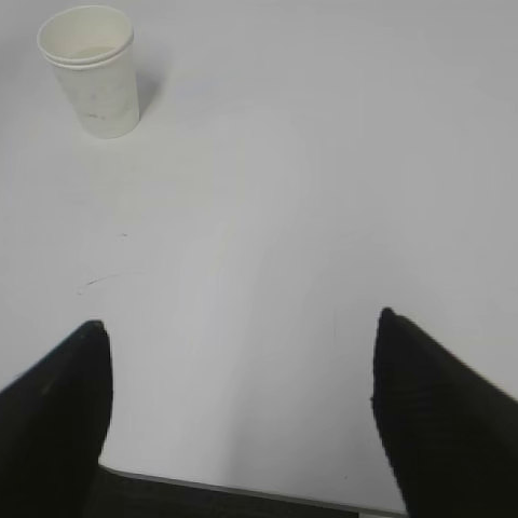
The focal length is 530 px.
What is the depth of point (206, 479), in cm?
30.4
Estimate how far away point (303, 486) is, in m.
0.30
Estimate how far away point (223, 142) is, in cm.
45.1
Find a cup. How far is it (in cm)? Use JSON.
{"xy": [85, 40], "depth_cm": 41.6}
